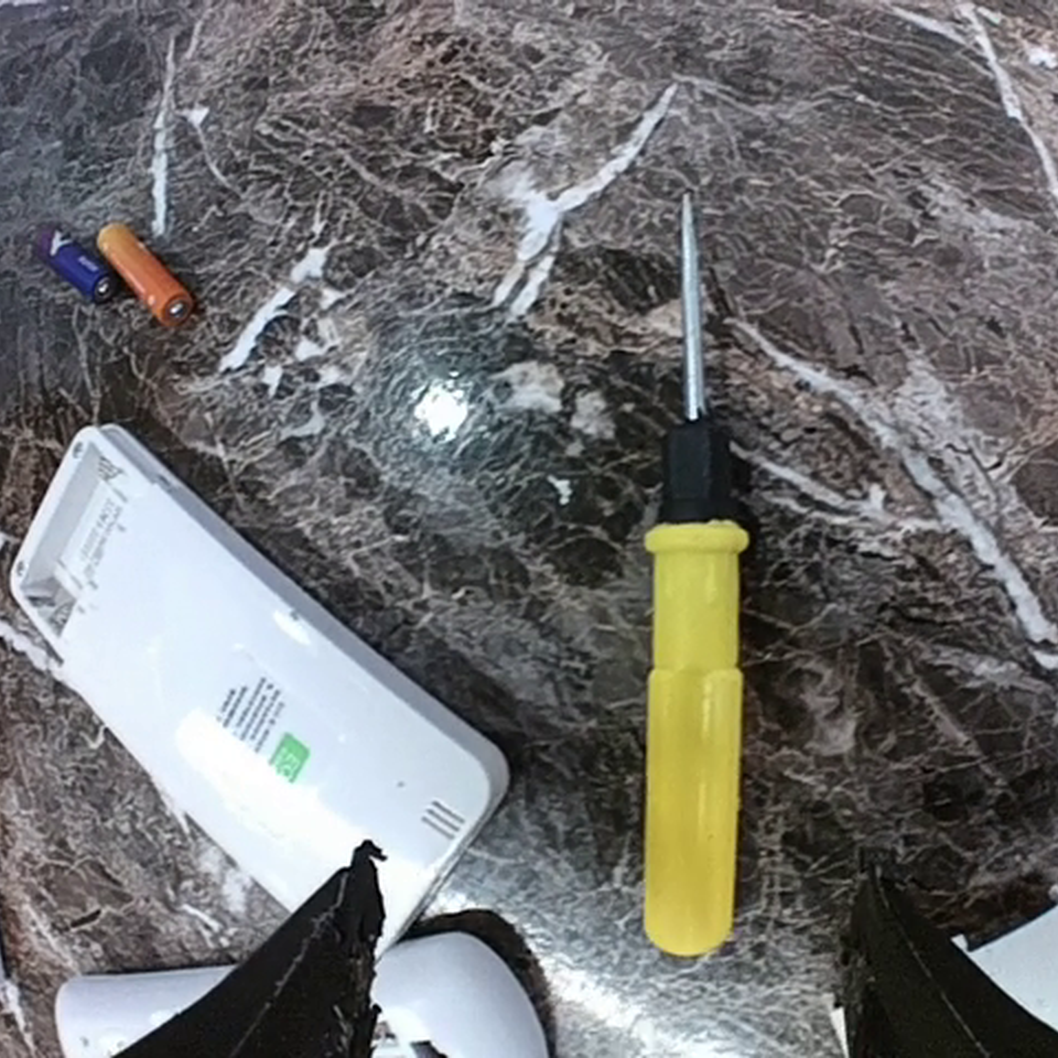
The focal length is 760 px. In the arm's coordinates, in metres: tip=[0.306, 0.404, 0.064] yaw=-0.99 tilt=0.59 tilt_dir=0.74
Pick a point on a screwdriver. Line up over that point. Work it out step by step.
Screwdriver: at (699, 541)
Where the gripper would land: (638, 824)
Gap right in the image ≈ 0.013 m
Gap up in the image ≈ 0.054 m
Image right, in the arm's axes = (cos(yaw), sin(yaw)) = (cos(-0.99), sin(-0.99)) = (0.549, -0.836)
Image up, in the arm's axes = (-sin(yaw), cos(yaw)) = (0.836, 0.549)
Move = gap right · image right + gap up · image up = 0.013 · (0.549, -0.836) + 0.054 · (0.836, 0.549) = (0.052, 0.019) m
Goal = tip + move = (0.306, 0.404) + (0.052, 0.019) = (0.358, 0.423) m
Distance to move = √(0.052² + 0.019²) = 0.055 m
Lined up to begin with (within 0.02 m)? 0.055 ≥ 0.02, so no
